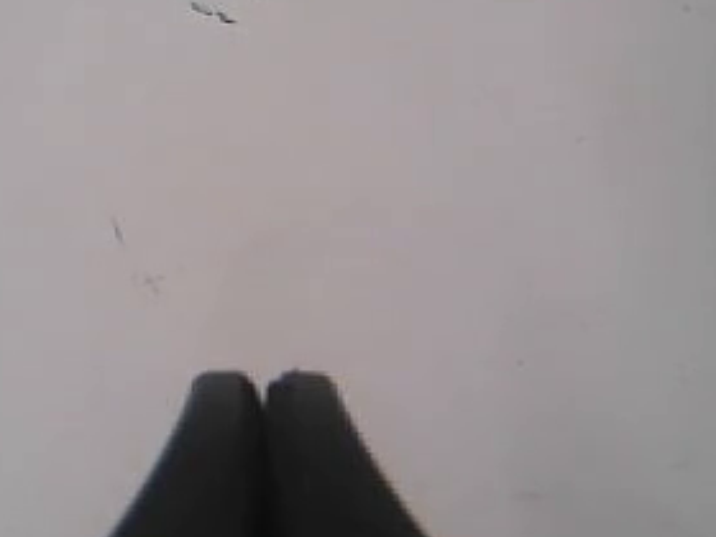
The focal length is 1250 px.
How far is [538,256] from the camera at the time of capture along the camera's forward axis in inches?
10.34

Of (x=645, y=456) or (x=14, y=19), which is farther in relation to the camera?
(x=14, y=19)

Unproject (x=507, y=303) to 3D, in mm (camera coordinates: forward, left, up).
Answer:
(256, -29, -7)

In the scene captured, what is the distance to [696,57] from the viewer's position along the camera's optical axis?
29.2 centimetres

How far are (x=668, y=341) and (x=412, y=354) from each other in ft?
0.159

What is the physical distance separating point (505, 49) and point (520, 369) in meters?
0.085

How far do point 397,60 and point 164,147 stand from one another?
59 mm

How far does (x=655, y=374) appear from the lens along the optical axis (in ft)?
0.809

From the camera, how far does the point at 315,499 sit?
93mm

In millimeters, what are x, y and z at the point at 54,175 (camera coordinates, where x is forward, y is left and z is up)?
(281, 69, 21)

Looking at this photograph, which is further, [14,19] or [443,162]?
[14,19]

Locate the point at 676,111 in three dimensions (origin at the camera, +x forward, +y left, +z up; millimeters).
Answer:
(283, -70, 35)

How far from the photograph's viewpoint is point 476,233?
0.874 ft

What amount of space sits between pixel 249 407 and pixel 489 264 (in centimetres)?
15.8

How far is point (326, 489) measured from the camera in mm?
95

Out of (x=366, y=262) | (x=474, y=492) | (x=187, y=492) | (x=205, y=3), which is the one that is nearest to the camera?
(x=187, y=492)

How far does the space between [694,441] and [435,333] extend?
5.0 cm

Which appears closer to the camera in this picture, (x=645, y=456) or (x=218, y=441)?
(x=218, y=441)

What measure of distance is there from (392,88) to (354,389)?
0.079 m

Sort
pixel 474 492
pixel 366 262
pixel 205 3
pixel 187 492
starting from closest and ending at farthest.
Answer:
pixel 187 492 < pixel 474 492 < pixel 366 262 < pixel 205 3

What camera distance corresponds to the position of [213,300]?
0.260m

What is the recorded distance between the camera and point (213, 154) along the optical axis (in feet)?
0.925

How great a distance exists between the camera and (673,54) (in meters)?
0.293
